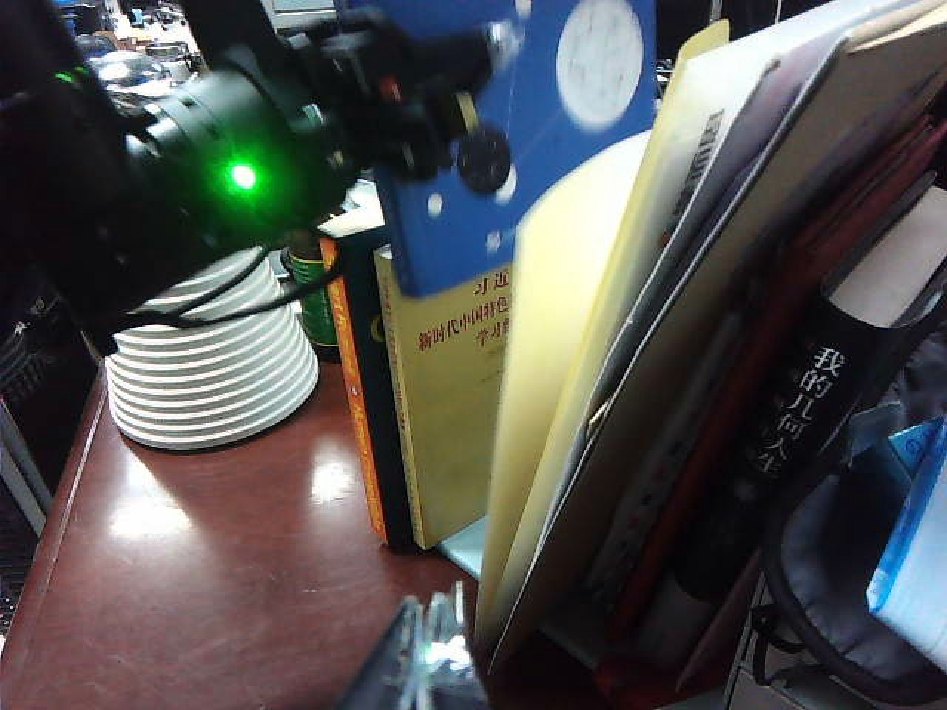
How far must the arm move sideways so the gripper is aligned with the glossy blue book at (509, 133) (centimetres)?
1.6 cm right, more or less.

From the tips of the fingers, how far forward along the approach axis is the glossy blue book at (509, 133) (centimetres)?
About 26.2 cm.

